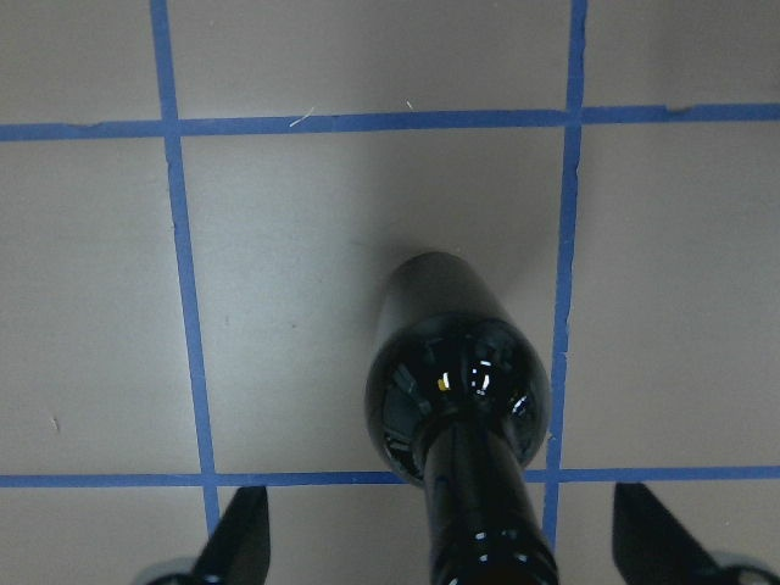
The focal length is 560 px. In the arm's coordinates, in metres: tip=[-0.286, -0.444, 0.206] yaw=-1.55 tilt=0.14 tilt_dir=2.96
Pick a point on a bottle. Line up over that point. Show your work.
Bottle: at (456, 389)
Going straight down, the gripper lands at: (436, 496)
Gap right in the picture ≈ 0.008 m
Gap up in the picture ≈ 0.017 m
Picture right, in the arm's axes = (cos(yaw), sin(yaw)) = (cos(-1.55), sin(-1.55)) = (0.021, -1.000)
Picture up, in the arm's axes = (-sin(yaw), cos(yaw)) = (1.000, 0.021)
Move = gap right × picture right + gap up × picture up = 0.008 × (0.021, -1.000) + 0.017 × (1.000, 0.021) = (0.017, -0.008) m
Target = tip + move = (-0.286, -0.444) + (0.017, -0.008) = (-0.269, -0.452) m
Distance to move = √(0.017² + (-0.008)²) = 0.019 m
Lined up before moving (within 0.02 m)? 0.019 < 0.02, so yes
